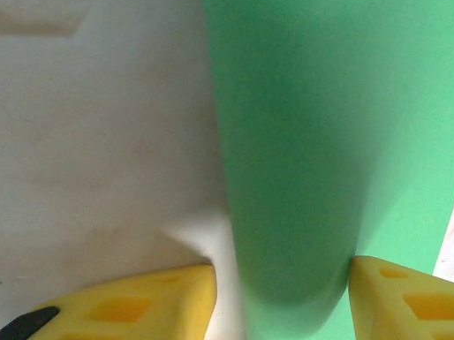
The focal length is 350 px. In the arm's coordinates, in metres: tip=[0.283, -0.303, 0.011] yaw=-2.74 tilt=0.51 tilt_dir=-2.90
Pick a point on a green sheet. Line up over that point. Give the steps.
Green sheet: at (356, 41)
Going straight down, the gripper lands at: (277, 271)
Offset right in the picture ~ 0.018 m
Offset up in the picture ~ 0.058 m
Picture right, in the arm's axes = (cos(yaw), sin(yaw)) = (cos(-2.74), sin(-2.74)) = (-0.920, -0.391)
Picture up, in the arm's axes = (-sin(yaw), cos(yaw)) = (0.391, -0.920)
Move = offset right * picture right + offset up * picture up = 0.018 * (-0.920, -0.391) + 0.058 * (0.391, -0.920) = (0.006, -0.060) m
New position = tip + move = (0.283, -0.303) + (0.006, -0.060) = (0.289, -0.363) m
Distance to move = sqrt(0.006**2 + (-0.060)**2) = 0.060 m
Already lined up (within 0.02 m)? 0.060 >= 0.02, so no
